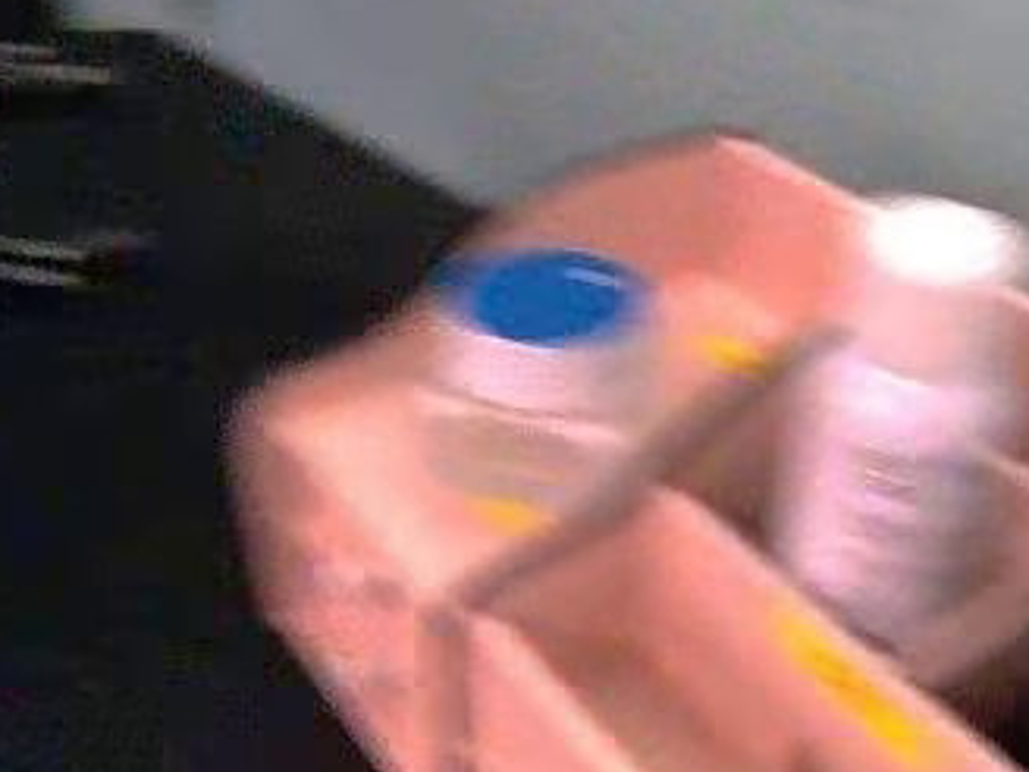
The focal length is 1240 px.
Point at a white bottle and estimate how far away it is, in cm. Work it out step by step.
Pixel: (905, 412)
Opposite edges: (805, 389), (1003, 449)
Apparent size = √((1003 - 805)² + (449 - 389)²) = 207 px
Real size ≈ 4.5 cm
Distance = focal length · real size / apparent size = 1240 · 4.5 / 207 = 27.0 cm
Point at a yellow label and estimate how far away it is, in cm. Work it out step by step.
Pixel: (807, 641)
Opposite edges: (778, 612), (927, 761)
Apparent size = √((927 - 778)² + (761 - 612)²) = 211 px
Real size ≈ 4.8 cm
Distance = focal length · real size / apparent size = 1240 · 4.8 / 211 = 28.2 cm
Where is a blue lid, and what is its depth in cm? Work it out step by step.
Pixel: (550, 296)
Opposite edges: (447, 298), (644, 298)
Apparent size = 644 - 447 = 197 px
Real size ≈ 5.2 cm
Distance = focal length · real size / apparent size = 1240 · 5.2 / 197 = 32.7 cm
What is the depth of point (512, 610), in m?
0.309
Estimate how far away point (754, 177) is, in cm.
42.2
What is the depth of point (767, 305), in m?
0.440
